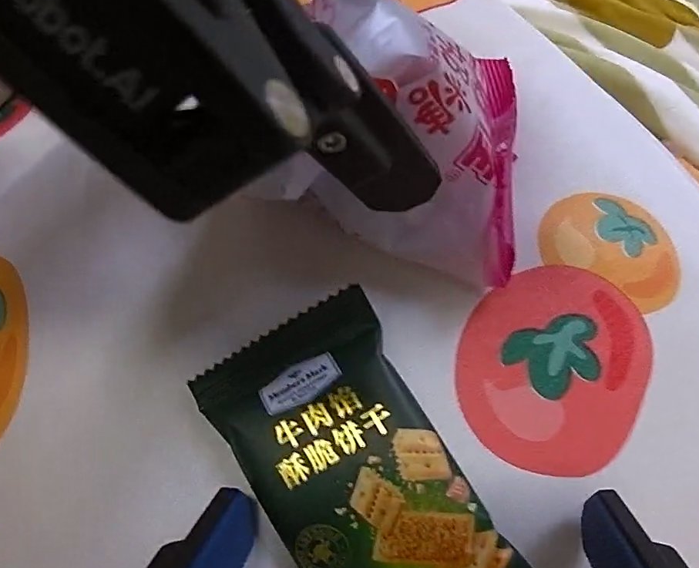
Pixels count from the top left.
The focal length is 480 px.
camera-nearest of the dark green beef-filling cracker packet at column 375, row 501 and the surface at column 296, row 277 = dark green beef-filling cracker packet at column 375, row 501
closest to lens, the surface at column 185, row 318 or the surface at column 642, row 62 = surface at column 185, row 318
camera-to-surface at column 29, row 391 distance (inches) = 5
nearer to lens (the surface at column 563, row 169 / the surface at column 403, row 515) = surface at column 403, row 515
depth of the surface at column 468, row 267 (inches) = 5
